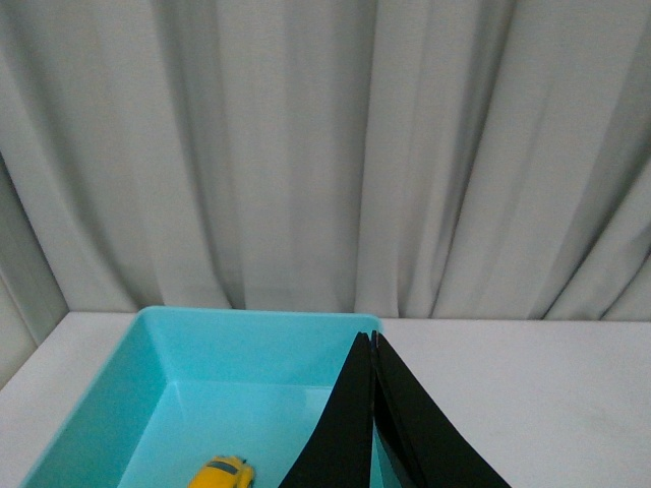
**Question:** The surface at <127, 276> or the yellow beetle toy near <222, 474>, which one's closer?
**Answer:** The yellow beetle toy near <222, 474>

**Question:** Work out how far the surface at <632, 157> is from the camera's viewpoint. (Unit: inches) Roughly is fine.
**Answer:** Approx. 16in

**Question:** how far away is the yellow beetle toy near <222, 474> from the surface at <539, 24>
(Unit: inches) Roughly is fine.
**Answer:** Approx. 18in

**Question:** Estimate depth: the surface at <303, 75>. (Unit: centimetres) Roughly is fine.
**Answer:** Approx. 37cm

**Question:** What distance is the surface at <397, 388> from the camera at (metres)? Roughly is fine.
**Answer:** Approx. 0.08m

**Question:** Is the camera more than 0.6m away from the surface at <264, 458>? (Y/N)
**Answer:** N

